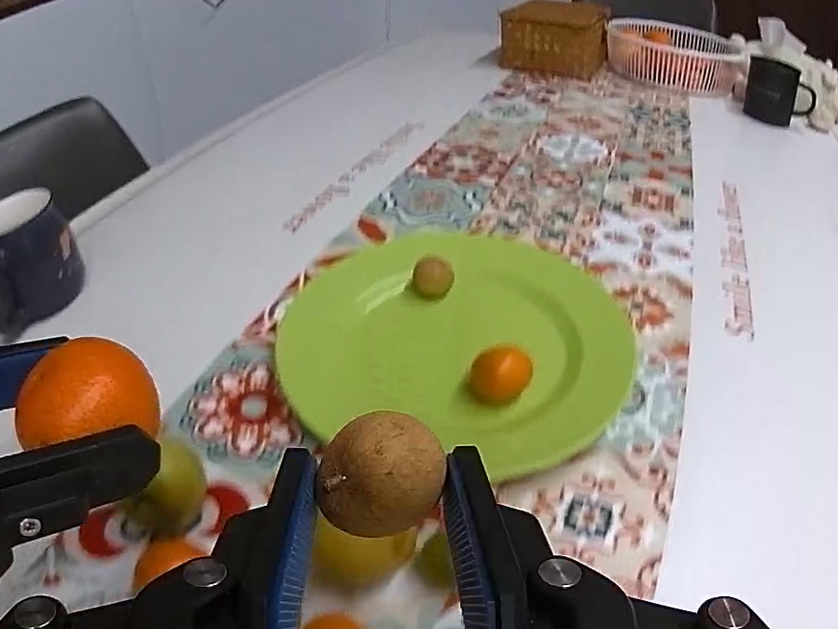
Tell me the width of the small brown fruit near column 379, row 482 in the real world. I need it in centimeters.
2.4 centimeters
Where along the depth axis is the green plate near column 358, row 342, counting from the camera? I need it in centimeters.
36.4 centimeters
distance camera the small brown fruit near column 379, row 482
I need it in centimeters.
10.2 centimeters
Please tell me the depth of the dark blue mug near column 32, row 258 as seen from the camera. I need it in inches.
15.2 inches
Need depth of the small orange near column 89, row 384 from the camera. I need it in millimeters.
124 millimeters
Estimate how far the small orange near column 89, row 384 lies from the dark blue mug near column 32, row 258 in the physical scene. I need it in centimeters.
33.4 centimeters
